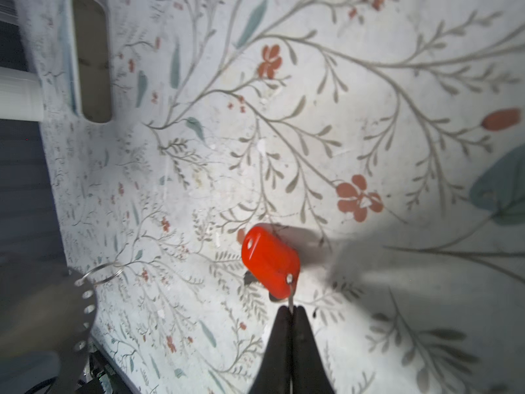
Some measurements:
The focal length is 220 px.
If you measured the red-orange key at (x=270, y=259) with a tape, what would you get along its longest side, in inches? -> Best guess, 1.4in.
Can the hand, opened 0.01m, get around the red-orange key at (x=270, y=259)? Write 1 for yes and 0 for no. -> 0
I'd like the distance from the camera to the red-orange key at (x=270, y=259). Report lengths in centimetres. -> About 10.6cm.
